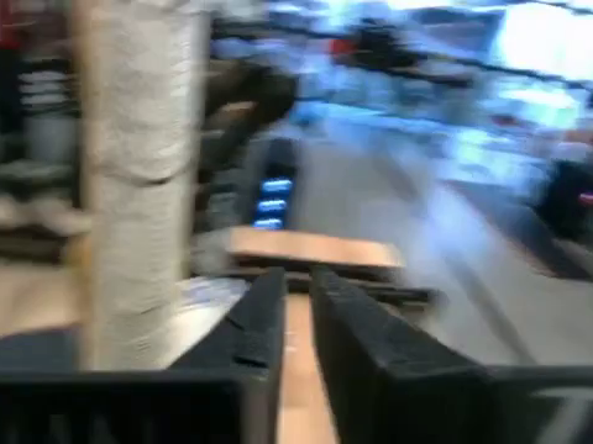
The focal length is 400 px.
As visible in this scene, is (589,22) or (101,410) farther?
(589,22)

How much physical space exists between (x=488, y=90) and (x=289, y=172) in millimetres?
3015

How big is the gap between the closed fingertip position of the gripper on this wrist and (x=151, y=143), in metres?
0.07

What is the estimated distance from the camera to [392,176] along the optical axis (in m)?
3.68

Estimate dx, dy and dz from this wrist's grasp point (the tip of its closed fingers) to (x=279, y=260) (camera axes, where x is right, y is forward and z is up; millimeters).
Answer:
(-32, 583, -49)

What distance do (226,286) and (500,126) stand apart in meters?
4.37

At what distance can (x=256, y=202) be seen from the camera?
2136 millimetres

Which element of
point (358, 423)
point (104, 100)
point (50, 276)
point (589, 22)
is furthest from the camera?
point (589, 22)

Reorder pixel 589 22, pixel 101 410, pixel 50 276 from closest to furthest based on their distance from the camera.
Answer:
1. pixel 101 410
2. pixel 50 276
3. pixel 589 22

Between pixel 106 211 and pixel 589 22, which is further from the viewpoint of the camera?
pixel 589 22

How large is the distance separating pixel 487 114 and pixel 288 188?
3029mm

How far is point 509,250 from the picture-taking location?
2857 millimetres

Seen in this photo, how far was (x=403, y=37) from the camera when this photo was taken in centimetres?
400.4

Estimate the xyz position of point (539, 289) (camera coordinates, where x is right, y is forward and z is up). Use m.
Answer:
(1.433, 2.491, -0.399)

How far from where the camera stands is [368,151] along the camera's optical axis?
4210 millimetres

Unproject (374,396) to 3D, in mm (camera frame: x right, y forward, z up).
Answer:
(12, 62, -26)

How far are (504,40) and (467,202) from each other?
169.4 centimetres

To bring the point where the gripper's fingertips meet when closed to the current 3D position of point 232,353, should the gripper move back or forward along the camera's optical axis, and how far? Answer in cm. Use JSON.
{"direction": "back", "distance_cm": 4.7}

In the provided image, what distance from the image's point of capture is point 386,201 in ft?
10.44

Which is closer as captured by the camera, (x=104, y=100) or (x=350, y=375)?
(x=350, y=375)

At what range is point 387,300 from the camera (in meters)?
0.67

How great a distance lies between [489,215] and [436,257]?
1.08 metres

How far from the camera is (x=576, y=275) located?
274.3 centimetres

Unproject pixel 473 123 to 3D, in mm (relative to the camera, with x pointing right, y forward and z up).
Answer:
(1825, 4298, 1018)

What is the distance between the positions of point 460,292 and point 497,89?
8.923 ft

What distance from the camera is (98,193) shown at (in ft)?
0.46

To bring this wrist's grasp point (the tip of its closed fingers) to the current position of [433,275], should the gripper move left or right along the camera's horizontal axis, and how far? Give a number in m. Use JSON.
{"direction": "right", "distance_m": 0.777}
